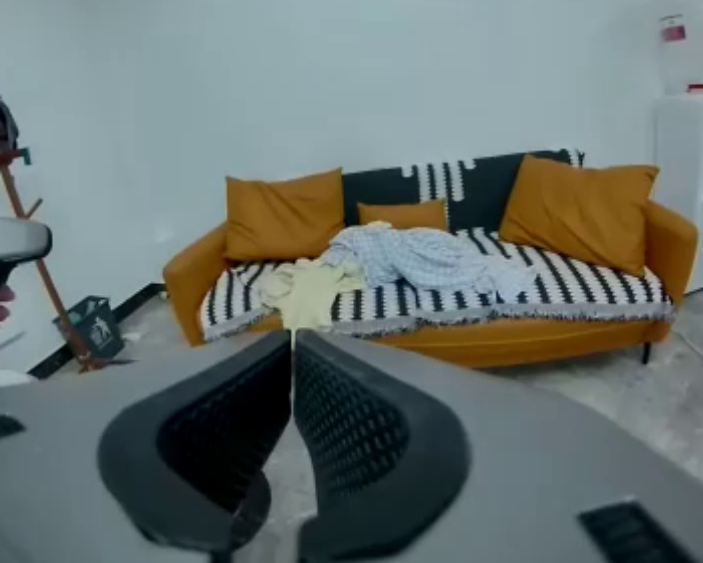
Relative to the camera, is the surface at x=127, y=206 farther off than the surface at x=460, y=220? True or false?
True
Compare the surface at x=298, y=208 with the surface at x=117, y=228: which one is closer to the camera?
The surface at x=298, y=208 is nearer.
Is the surface at x=324, y=198 nearer the camera than the surface at x=567, y=280, or is it the reverse?
Closer: the surface at x=567, y=280
Guess how far the surface at x=290, y=59 is from the lens.
Looks like 1.08 m.
How far apart, point to point, are the surface at x=298, y=208 and the surface at x=117, y=228?
Estimated: 1.17 m.
The surface at x=127, y=206 from the surface at x=290, y=59, distance?
I'd say 1.30 m.
